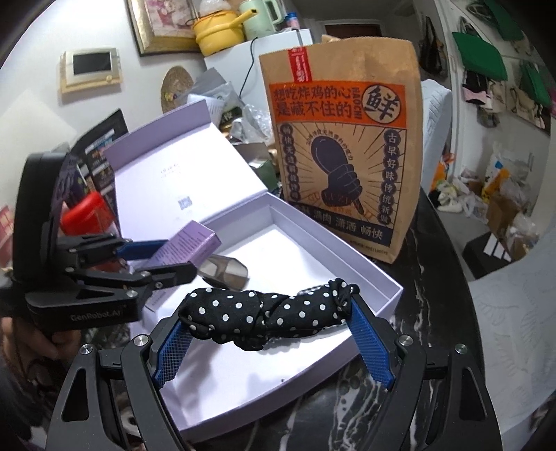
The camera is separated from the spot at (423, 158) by 0.352 m.
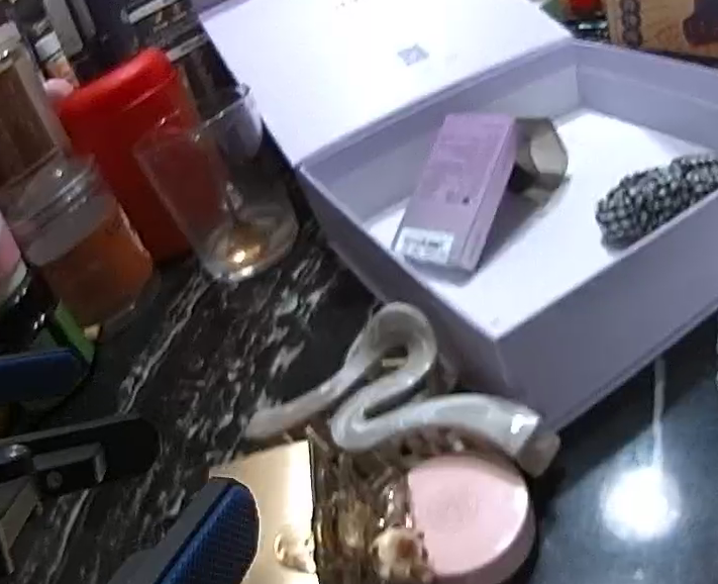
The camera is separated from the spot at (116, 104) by 0.416 m.
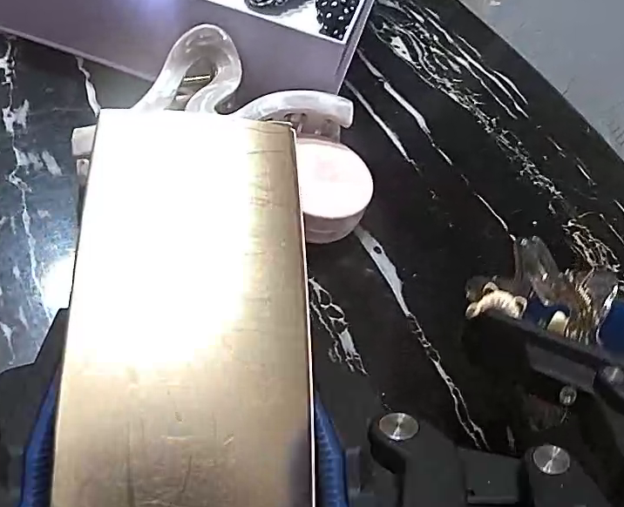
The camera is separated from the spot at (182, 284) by 0.094 m.
